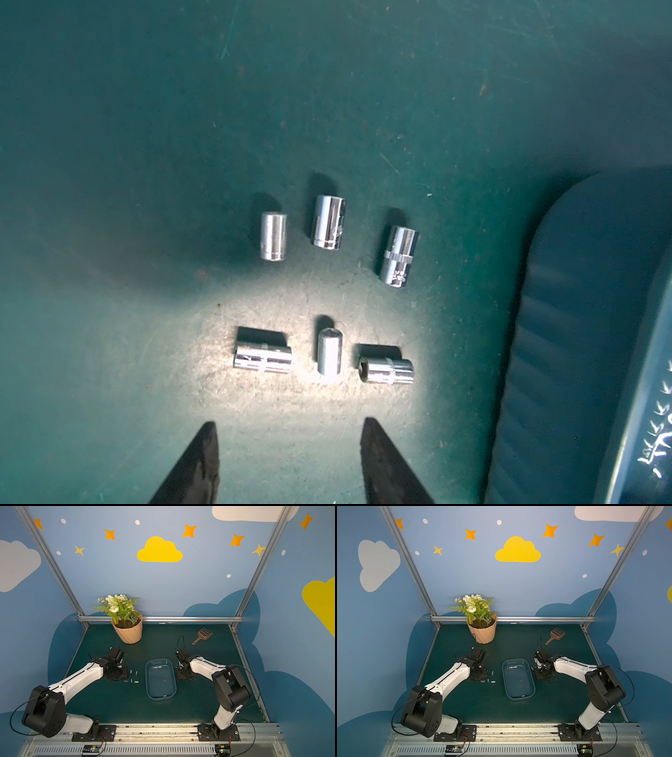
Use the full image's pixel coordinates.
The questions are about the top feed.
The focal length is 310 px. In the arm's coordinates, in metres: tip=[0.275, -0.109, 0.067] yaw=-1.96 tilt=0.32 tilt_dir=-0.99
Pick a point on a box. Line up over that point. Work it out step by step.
Box: pixel (623, 332)
Spot straight below the gripper: (270, 324)
Offset right in the picture ≈ 0.115 m
Offset up in the picture ≈ 0.016 m (measured parallel to the ground, though from here the point appears below the landing spot)
Picture right, in the arm's axes = (cos(yaw), sin(yaw)) = (cos(-1.96), sin(-1.96)) = (-0.379, -0.925)
Picture up, in the arm's axes = (-sin(yaw), cos(yaw)) = (0.925, -0.379)
Move = offset right · picture right + offset up · picture up = 0.115 · (-0.379, -0.925) + 0.016 · (0.925, -0.379) = (-0.029, -0.112) m
Goal = tip + move = (0.275, -0.109) + (-0.029, -0.112) = (0.246, -0.221) m
Length of the move = √((-0.029)² + (-0.112)²) = 0.116 m
Lined up before the move (within 0.02 m)? 0.116 ≥ 0.02, so no
